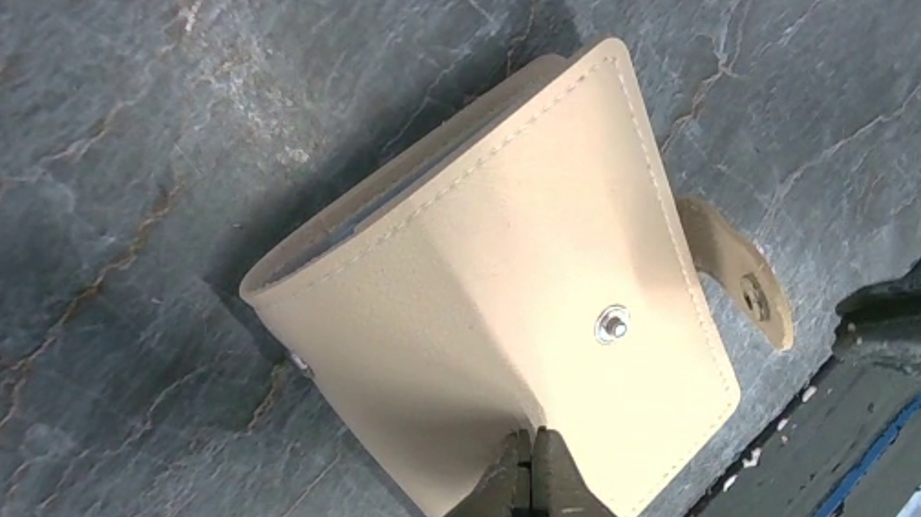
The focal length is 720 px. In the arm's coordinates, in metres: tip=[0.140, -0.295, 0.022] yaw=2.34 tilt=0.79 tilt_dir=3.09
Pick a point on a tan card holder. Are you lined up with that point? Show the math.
Tan card holder: at (503, 285)
Going straight down, the gripper lands at: (487, 422)
Offset right in the picture ≈ -0.008 m, ignoring height (the point only appears right of the landing spot because of the viewpoint)
Offset up in the picture ≈ 0.038 m
Picture right, in the arm's axes = (cos(yaw), sin(yaw)) = (cos(2.34), sin(2.34)) = (-0.696, 0.718)
Picture up, in the arm's axes = (-sin(yaw), cos(yaw)) = (-0.718, -0.696)
Move = offset right · picture right + offset up · picture up = -0.008 · (-0.696, 0.718) + 0.038 · (-0.718, -0.696) = (-0.022, -0.032) m
New position = tip + move = (0.140, -0.295) + (-0.022, -0.032) = (0.118, -0.327) m
Distance to move = √((-0.022)² + (-0.032)²) = 0.039 m
Lined up (within 0.02 m)? 0.039 ≥ 0.02, so no
